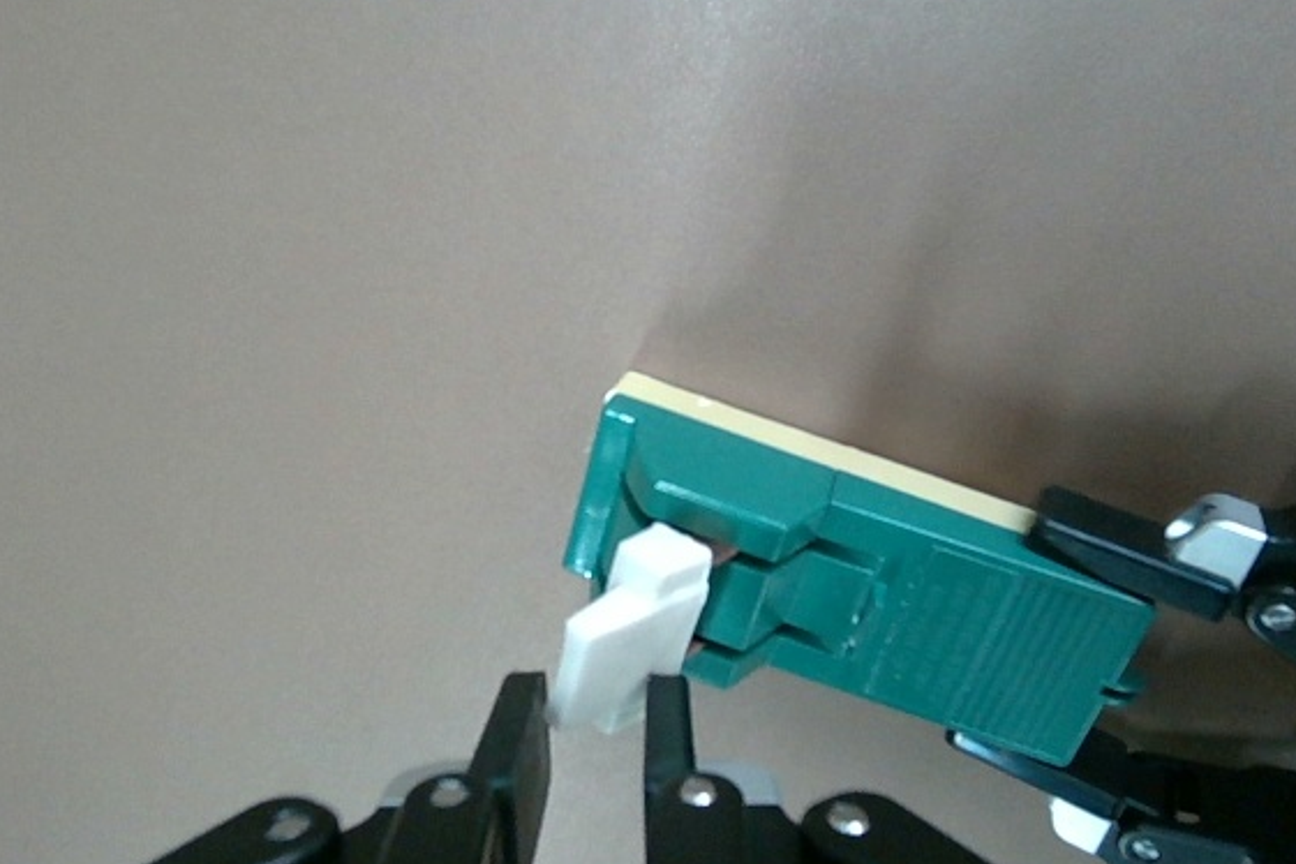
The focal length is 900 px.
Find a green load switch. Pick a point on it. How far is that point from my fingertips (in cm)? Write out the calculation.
Where the fingertips would meet: at (593, 738), depth ≈ 16.4 cm
Green load switch: at (881, 581), depth ≈ 18.0 cm
Forward = object depth - fingertip depth = 18.0 - 16.4 = 1.6 cm
Right of the fingertips ≈ 5.7 cm
Down from the fingertips ≈ -2.6 cm
Total distance = √(forward² + right² + down²) = √(1.6² + 5.7² + (-2.6)²) = 6.5 cm
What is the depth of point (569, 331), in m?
0.21
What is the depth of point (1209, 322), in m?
0.18
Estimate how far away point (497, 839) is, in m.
0.12
